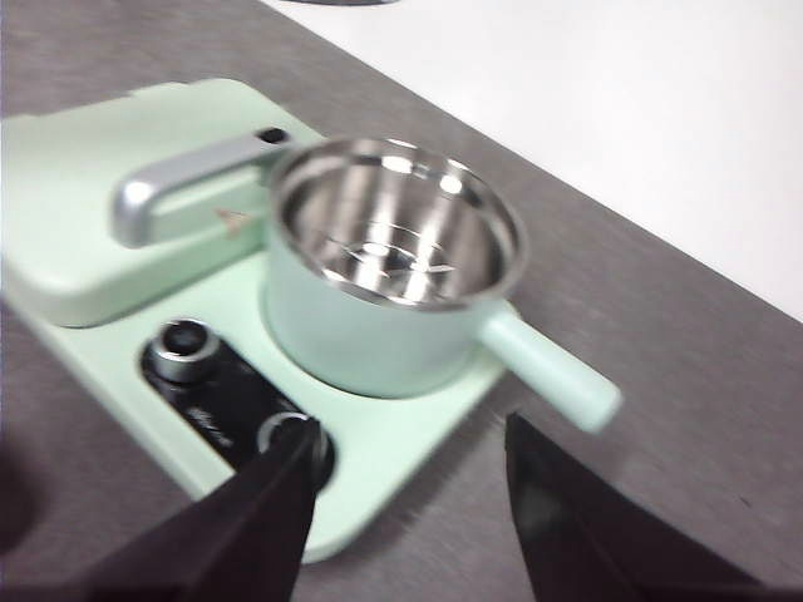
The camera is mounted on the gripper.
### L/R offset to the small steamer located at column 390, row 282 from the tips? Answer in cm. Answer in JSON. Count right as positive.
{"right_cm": -1.5}

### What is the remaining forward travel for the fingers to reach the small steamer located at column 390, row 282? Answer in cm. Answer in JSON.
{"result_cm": 25.6}

